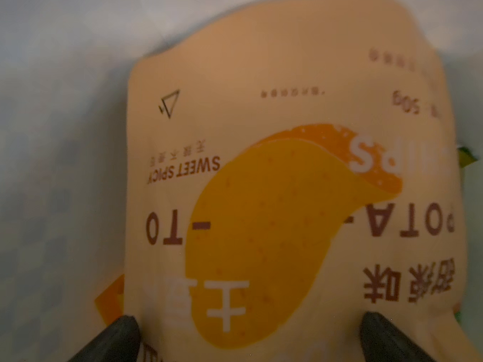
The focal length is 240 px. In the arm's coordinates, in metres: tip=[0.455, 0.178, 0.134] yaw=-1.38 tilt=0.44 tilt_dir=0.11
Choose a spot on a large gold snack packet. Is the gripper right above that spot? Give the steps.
Large gold snack packet: pixel (360, 240)
Where the gripper would land: (246, 325)
Gap right in the picture: about 0.043 m
Gap up in the picture: about 0.031 m
Picture right, in the arm's axes = (cos(yaw), sin(yaw)) = (cos(-1.38), sin(-1.38)) = (0.190, -0.982)
Picture up, in the arm's axes = (-sin(yaw), cos(yaw)) = (0.982, 0.190)
Move = gap right * picture right + gap up * picture up = 0.043 * (0.190, -0.982) + 0.031 * (0.982, 0.190) = (0.039, -0.036) m
Goal = tip + move = (0.455, 0.178) + (0.039, -0.036) = (0.494, 0.142) m
Distance to move = sqrt(0.039^2 + (-0.036)^2) = 0.053 m
Lined up (within 0.02 m)? 0.053 >= 0.02, so no
